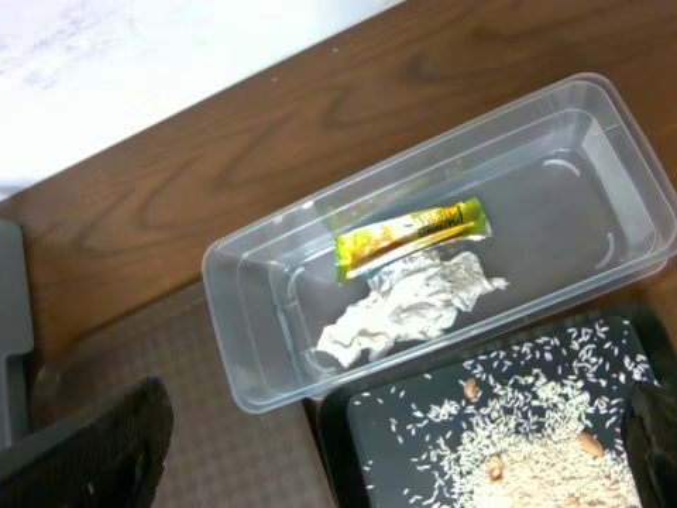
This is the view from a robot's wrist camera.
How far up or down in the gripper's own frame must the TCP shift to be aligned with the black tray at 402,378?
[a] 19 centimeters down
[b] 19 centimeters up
a
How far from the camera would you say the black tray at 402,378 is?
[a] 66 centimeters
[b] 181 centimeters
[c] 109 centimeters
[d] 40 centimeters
d
